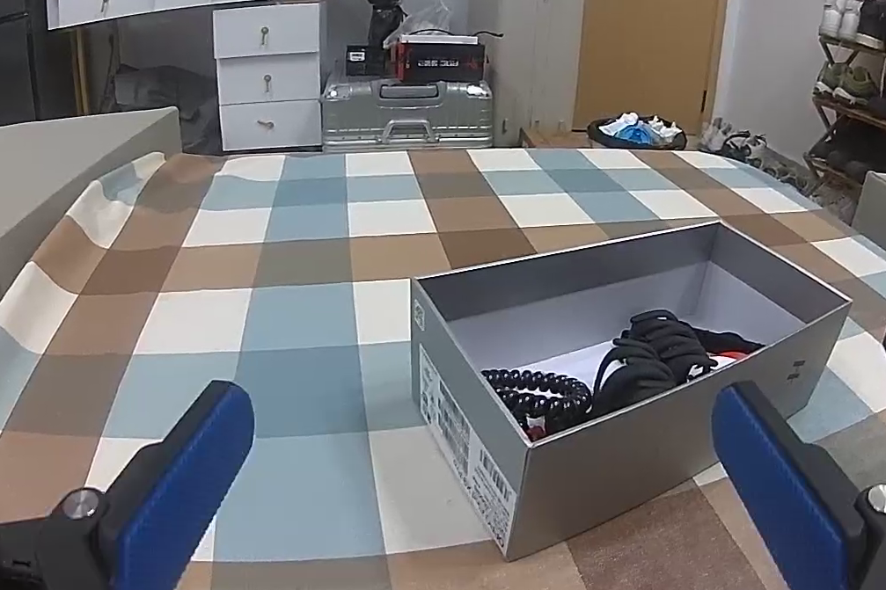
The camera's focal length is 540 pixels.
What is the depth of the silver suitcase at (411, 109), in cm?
147.1
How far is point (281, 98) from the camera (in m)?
1.56
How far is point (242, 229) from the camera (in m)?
0.38
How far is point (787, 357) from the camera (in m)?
0.19
